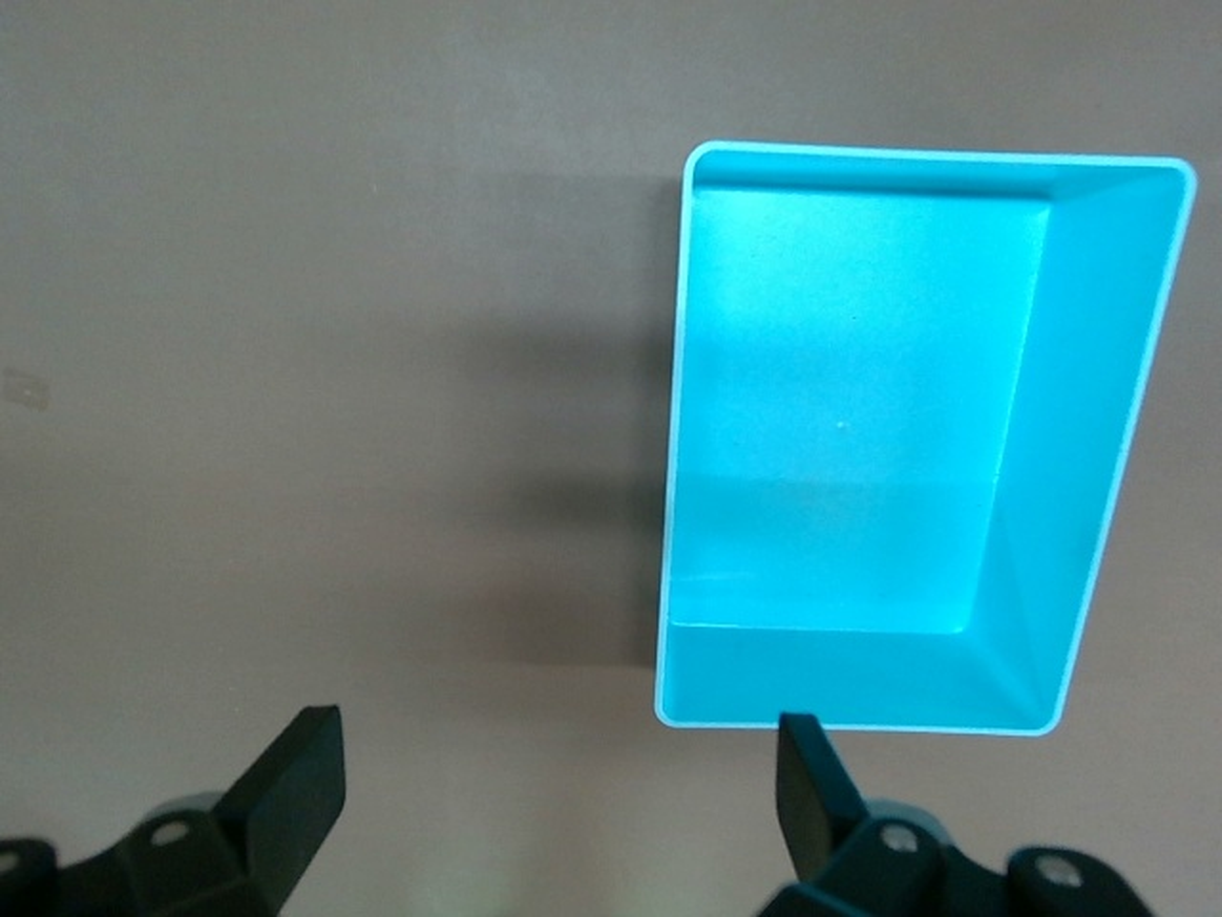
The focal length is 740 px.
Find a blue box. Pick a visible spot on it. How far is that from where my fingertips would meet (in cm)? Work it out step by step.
Where the fingertips would meet: at (567, 730), depth ≈ 16.4 cm
Blue box: at (919, 333), depth ≈ 46.8 cm
Forward = object depth - fingertip depth = 46.8 - 16.4 = 30.4 cm
Right of the fingertips ≈ 20.4 cm
Down from the fingertips ≈ -14.1 cm
Distance = sqrt(forward^2 + right^2 + down^2) = sqrt(30.4^2 + 20.4^2 + (-14.1)^2) = 39.2 cm
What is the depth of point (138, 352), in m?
0.475
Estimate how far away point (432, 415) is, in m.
0.486
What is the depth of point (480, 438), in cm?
49.0
